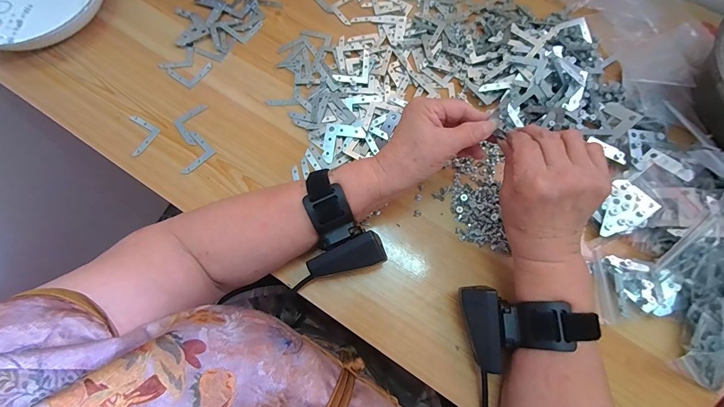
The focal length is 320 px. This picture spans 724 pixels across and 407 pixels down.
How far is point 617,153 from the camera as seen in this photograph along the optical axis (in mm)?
361

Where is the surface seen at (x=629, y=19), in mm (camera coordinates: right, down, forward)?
(354, -243, 425)

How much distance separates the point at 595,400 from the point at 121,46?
0.62m

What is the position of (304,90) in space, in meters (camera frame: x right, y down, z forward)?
(-0.071, -0.139, 0.396)

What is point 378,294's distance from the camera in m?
0.32

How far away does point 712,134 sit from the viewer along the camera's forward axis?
0.37 metres

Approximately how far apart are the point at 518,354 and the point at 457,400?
2.92 inches

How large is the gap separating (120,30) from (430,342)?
54.2cm

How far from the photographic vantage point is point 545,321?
0.816 ft

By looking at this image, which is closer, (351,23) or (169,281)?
(169,281)

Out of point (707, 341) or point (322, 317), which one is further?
point (322, 317)

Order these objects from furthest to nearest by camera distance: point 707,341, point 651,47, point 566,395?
point 651,47
point 707,341
point 566,395

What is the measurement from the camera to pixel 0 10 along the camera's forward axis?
17.60 inches

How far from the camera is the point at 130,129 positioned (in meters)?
0.38

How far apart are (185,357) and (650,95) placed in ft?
1.66

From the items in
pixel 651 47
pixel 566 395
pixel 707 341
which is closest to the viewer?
pixel 566 395

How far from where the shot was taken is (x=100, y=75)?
1.340ft

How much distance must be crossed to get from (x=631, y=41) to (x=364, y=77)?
346 millimetres

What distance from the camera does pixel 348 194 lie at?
0.28 metres

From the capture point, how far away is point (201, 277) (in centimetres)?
27.1

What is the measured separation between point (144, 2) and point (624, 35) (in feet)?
2.10

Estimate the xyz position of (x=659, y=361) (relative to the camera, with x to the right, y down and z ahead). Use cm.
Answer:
(27.9, 14.8, 30.1)

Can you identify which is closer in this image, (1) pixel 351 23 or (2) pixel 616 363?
(2) pixel 616 363
